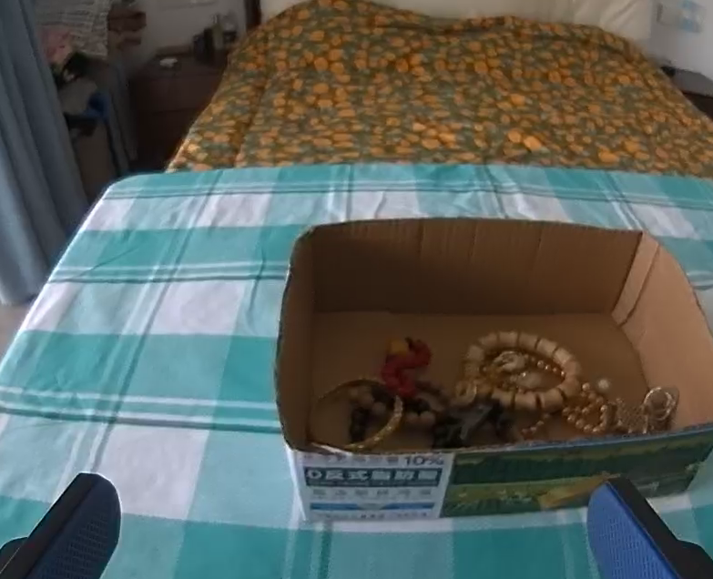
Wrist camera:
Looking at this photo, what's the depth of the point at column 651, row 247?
Roughly 41.5 centimetres.
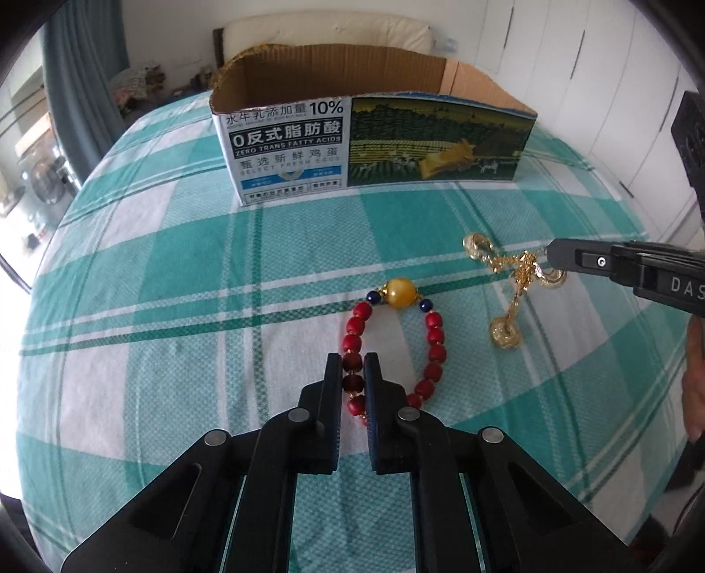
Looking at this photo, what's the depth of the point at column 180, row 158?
Roughly 24.1 centimetres.
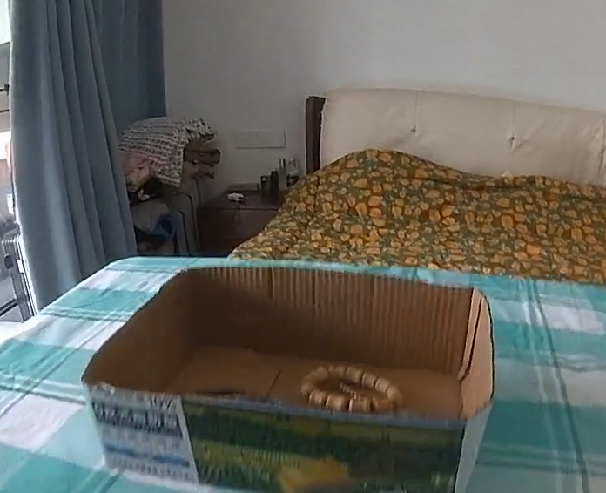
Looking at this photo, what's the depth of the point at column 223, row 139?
Roughly 271.4 centimetres.
